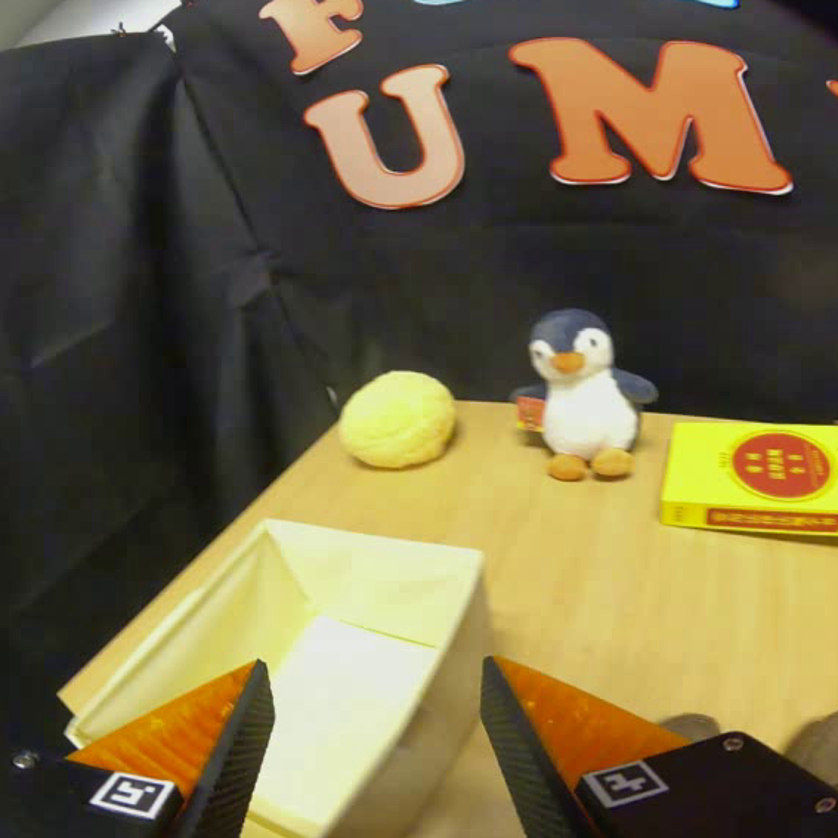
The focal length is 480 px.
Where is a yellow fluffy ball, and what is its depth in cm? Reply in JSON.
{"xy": [398, 420], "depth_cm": 65.9}
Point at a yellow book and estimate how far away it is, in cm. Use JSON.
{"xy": [773, 478], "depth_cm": 39.2}
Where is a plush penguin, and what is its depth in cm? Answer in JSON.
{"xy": [584, 395], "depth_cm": 55.2}
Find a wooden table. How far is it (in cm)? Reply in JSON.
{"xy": [677, 628], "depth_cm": 35.8}
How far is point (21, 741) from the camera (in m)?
0.693
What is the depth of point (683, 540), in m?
0.439
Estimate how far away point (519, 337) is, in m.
0.844
